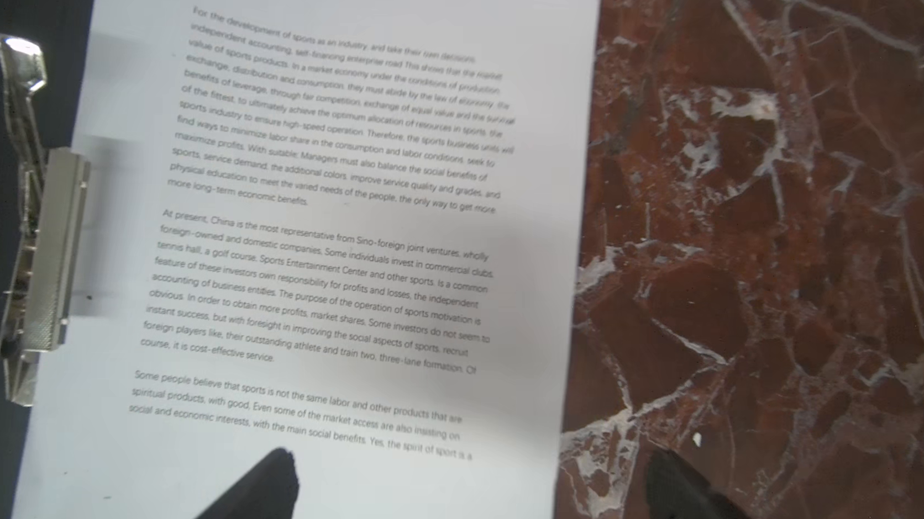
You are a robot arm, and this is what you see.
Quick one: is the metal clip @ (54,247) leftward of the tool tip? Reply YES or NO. YES.
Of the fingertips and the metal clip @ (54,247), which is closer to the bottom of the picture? The fingertips.
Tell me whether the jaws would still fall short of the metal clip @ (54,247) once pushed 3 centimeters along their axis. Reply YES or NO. YES.
